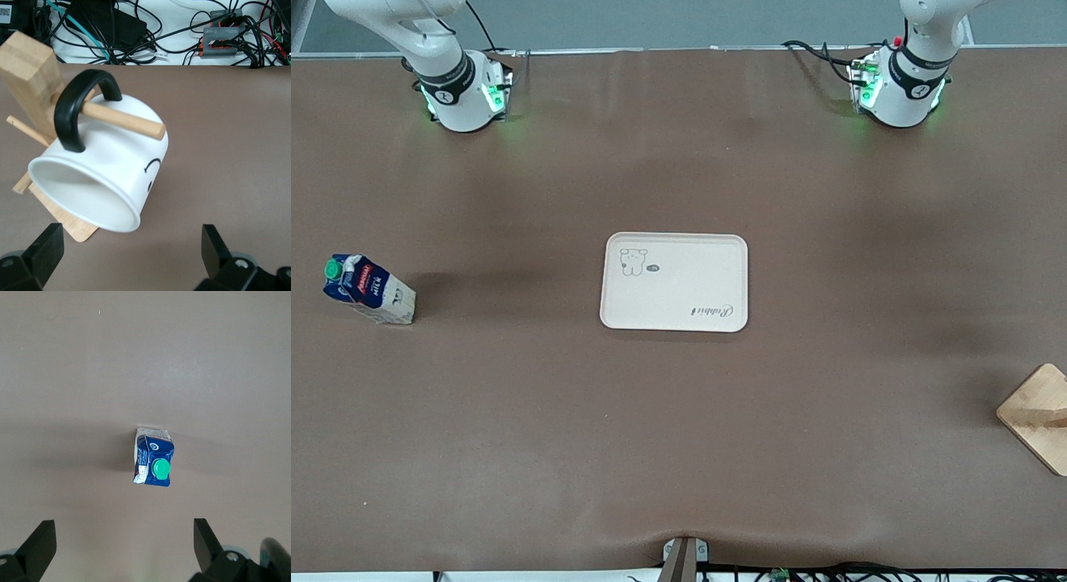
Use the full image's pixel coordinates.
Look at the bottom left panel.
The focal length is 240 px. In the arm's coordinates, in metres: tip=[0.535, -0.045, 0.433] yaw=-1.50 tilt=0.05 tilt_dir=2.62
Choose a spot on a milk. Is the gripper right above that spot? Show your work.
Milk: at (153, 456)
Where the gripper would land: (136, 448)
Error right in the picture ≈ 0.029 m
Error up in the picture ≈ -0.011 m
Picture right, in the arm's axes = (cos(yaw), sin(yaw)) = (cos(-1.50), sin(-1.50)) = (0.071, -0.997)
Picture up, in the arm's axes = (-sin(yaw), cos(yaw)) = (0.997, 0.071)
Move = error right × picture right + error up × picture up = 0.029 × (0.071, -0.997) + (-0.011) × (0.997, 0.071) = (-0.009, -0.030) m
Goal = tip + move = (0.535, -0.045) + (-0.009, -0.030) = (0.526, -0.075) m
Length of the move = √((-0.009)² + (-0.030)²) = 0.031 m
Lined up (within 0.02 m)? 0.031 ≥ 0.02, so no
